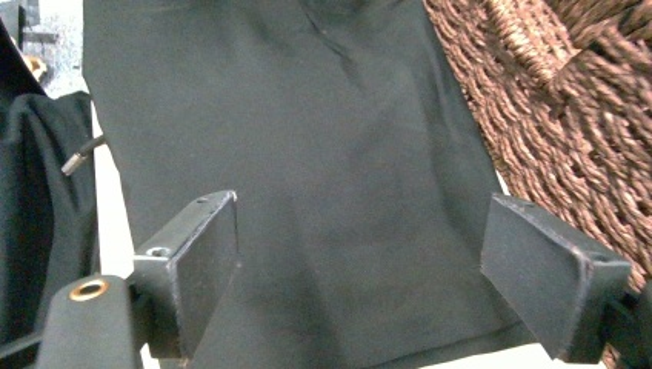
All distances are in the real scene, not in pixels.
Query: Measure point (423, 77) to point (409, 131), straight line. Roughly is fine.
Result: ~4 cm
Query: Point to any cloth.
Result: (292, 116)
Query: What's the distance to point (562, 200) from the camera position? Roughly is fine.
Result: ~17 cm
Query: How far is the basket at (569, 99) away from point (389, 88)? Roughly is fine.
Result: ~9 cm
